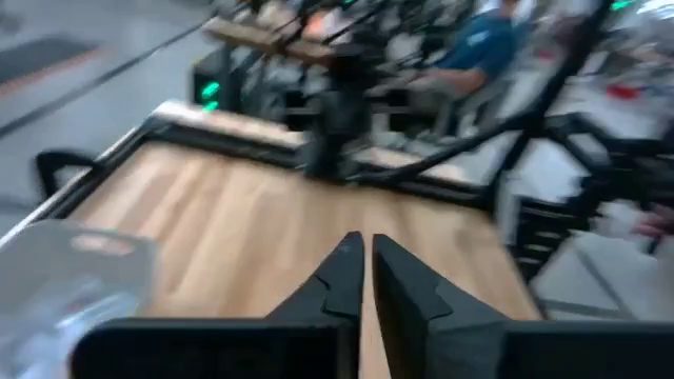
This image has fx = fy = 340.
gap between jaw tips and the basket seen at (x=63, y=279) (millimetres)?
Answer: 446 mm.
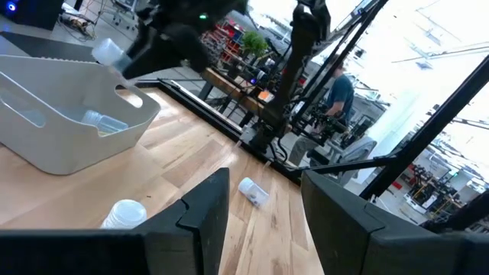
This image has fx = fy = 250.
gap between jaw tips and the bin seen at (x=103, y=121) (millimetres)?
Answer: 380 mm.
